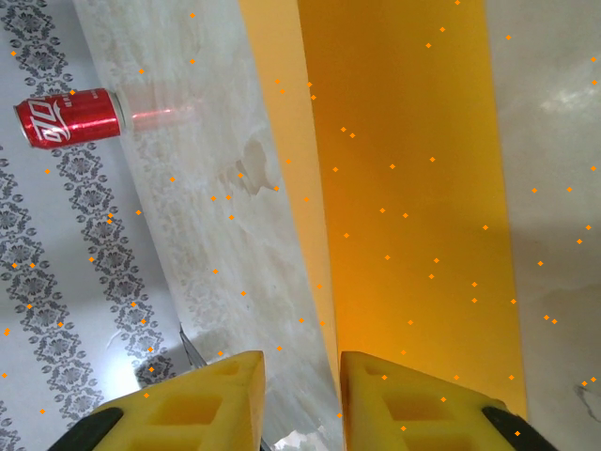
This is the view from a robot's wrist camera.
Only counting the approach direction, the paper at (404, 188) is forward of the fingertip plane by 27 millimeters.
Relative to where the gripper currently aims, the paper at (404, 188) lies 28 millimeters right and 39 millimeters up.
